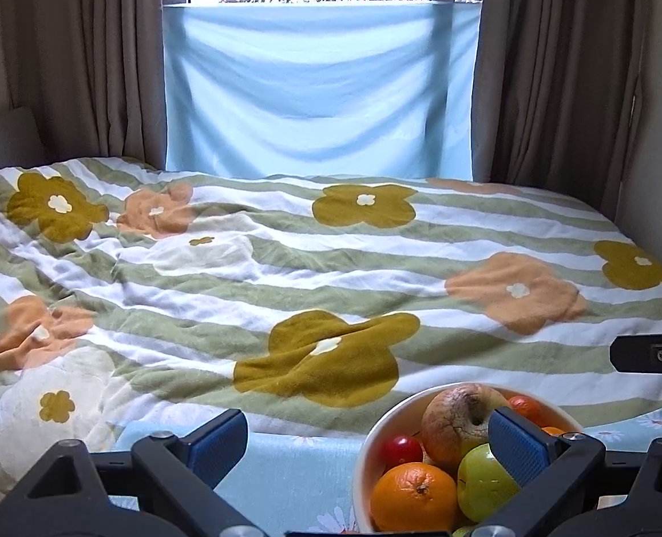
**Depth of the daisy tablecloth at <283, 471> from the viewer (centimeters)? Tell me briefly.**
31.3 cm or so.

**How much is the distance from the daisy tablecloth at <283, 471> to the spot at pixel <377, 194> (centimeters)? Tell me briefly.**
Best guess: 91.3 cm.

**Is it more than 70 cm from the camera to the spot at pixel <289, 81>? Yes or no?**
Yes

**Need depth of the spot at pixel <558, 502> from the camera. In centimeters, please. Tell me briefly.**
The depth is 6.3 cm.

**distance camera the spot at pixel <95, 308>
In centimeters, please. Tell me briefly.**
Estimated at 82.2 cm.

